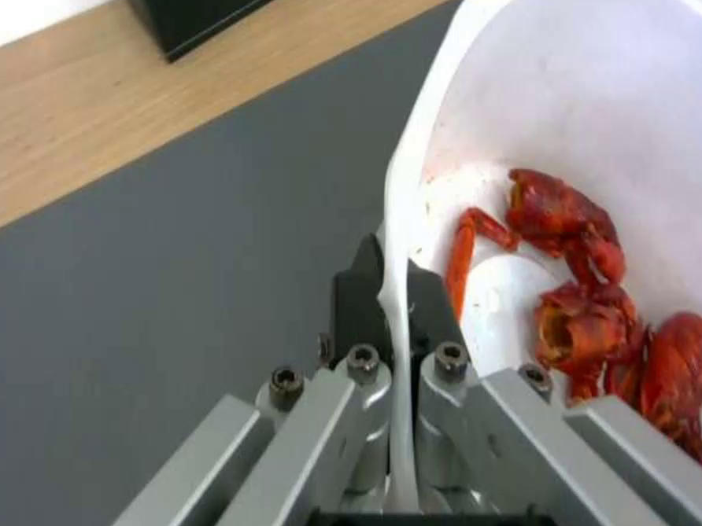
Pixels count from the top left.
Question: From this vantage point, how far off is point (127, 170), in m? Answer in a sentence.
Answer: From the lens, point (127, 170) is about 0.374m away.

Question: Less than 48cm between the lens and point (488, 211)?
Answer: Yes.

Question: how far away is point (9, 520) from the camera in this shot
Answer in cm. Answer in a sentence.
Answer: In this image, the depth of point (9, 520) is roughly 25.7cm.

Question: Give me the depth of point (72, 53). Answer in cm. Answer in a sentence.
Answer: The camera sees point (72, 53) at a depth of 46.3cm.

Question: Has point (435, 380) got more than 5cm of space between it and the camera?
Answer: Yes.

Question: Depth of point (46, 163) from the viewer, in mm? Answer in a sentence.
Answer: From the lens, point (46, 163) is about 388mm away.

